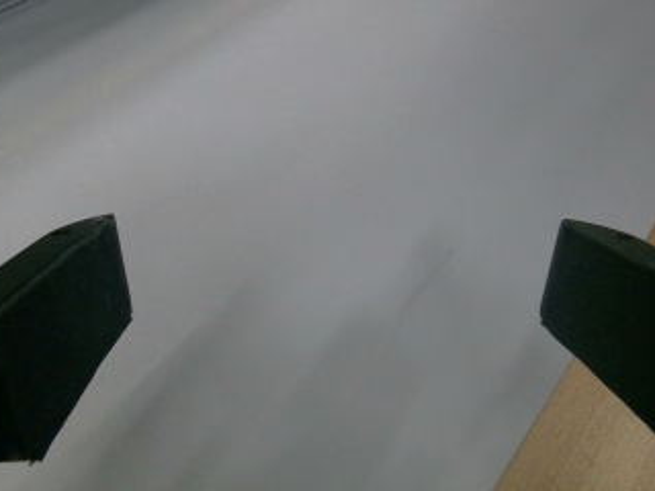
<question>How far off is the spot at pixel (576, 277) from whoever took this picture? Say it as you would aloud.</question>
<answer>nine centimetres</answer>
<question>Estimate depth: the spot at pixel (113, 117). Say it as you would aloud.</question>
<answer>sixteen centimetres</answer>
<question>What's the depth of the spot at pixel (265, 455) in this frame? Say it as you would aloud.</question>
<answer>eleven centimetres</answer>
